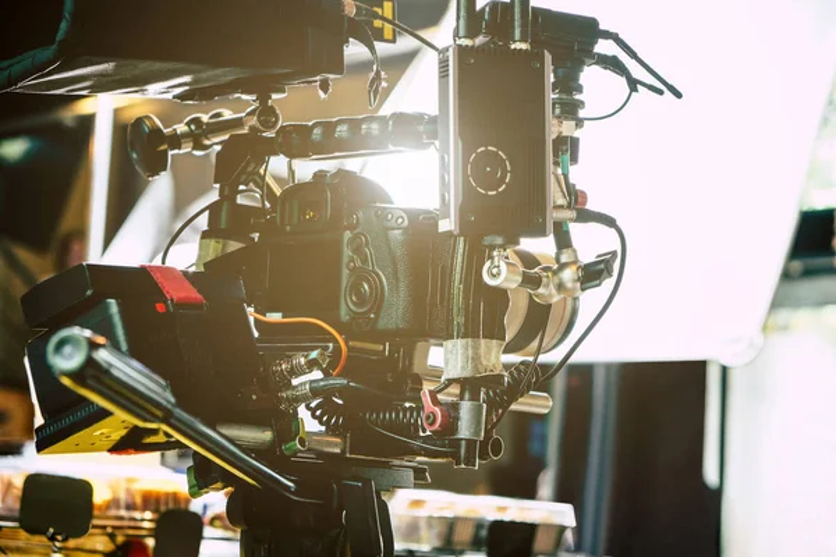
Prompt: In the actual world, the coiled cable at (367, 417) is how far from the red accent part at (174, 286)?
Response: Around 16.9 centimeters, point to point.

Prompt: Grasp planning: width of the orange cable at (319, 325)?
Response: 0.3 centimeters wide.

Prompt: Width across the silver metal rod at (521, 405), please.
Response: Best guess: 1.2 centimeters.

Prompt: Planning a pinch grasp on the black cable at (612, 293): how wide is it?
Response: About 0.5 centimeters across.

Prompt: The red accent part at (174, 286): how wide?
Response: It's about 2.8 centimeters across.

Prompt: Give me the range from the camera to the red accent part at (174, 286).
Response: Depth: 94.7 centimeters.

